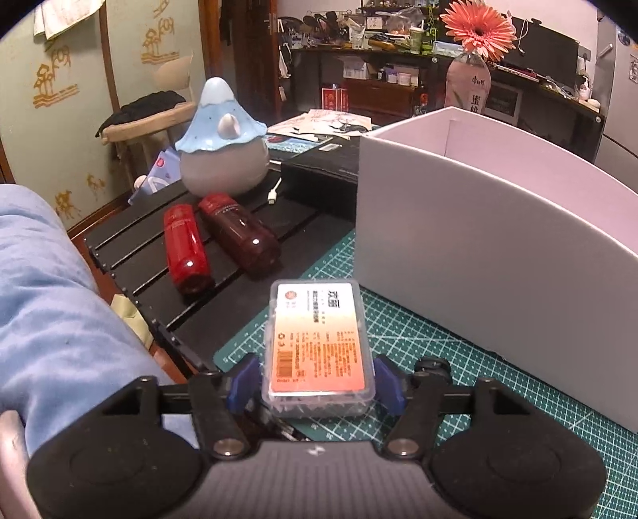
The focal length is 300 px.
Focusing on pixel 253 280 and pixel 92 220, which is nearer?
pixel 253 280

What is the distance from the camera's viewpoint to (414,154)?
0.136 metres

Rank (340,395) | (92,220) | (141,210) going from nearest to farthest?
(340,395) < (141,210) < (92,220)

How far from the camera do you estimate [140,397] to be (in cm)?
7.4

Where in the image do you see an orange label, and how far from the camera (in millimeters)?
[317, 343], 137 millimeters

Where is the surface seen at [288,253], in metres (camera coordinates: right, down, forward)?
(-0.025, -0.032, 0.256)

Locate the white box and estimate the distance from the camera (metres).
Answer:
(499, 248), 0.134 metres

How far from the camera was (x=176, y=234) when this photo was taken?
0.229 meters

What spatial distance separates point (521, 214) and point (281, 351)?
0.134 meters

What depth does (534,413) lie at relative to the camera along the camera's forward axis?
0.061m

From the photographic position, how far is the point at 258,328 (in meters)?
0.199

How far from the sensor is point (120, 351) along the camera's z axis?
0.207 metres

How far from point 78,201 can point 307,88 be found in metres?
2.079

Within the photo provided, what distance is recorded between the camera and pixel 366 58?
1492 millimetres

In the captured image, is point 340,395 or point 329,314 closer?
point 340,395

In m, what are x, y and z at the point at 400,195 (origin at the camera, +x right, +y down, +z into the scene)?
(0.047, -0.053, 0.157)

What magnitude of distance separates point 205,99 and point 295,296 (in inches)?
10.10

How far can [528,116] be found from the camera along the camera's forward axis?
1.280 metres

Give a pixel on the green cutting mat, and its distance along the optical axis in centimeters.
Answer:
(419,343), 18.7 centimeters

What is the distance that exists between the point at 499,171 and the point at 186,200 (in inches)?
14.92
